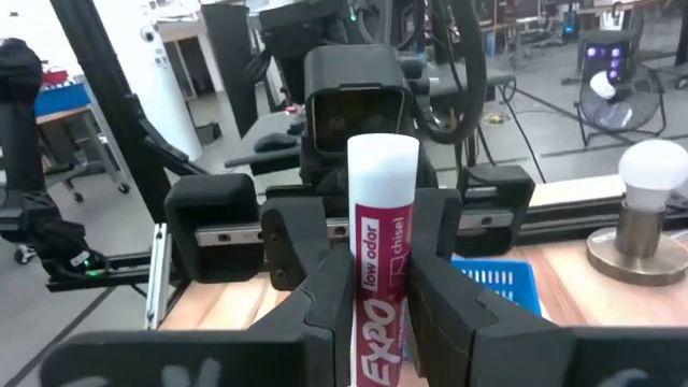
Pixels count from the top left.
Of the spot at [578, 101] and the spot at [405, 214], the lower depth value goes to the spot at [405, 214].
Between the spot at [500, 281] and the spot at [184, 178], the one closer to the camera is the spot at [184, 178].
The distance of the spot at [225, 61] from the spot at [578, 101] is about 3.19 m.
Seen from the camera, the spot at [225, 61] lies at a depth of 3.38 m.
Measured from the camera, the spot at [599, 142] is 2.70 m away.
